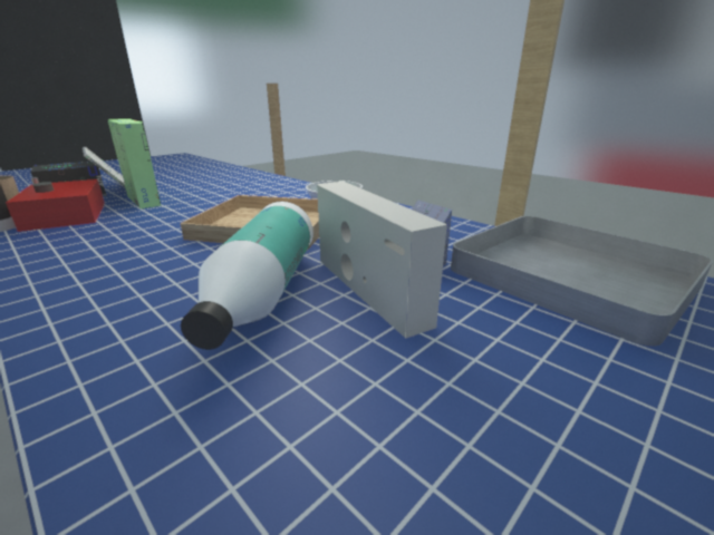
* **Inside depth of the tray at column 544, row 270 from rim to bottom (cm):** 2.5 centimeters
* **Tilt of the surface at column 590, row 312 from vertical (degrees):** 0°
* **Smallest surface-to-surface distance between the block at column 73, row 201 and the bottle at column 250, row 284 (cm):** 29.7 centimeters
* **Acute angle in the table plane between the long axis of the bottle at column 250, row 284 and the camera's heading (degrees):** 5°
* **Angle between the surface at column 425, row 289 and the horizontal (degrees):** 90°
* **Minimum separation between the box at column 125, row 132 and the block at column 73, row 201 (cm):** 4.0 centimeters
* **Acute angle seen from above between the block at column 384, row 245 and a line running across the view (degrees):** 62°
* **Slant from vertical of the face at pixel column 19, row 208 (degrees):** 0°
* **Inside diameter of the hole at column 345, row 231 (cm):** 2.0 centimeters
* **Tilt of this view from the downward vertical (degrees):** 65°
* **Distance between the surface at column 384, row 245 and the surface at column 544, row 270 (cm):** 20.9 centimeters
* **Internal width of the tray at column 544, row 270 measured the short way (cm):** 16.7 centimeters
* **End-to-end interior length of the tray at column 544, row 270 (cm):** 18.8 centimeters
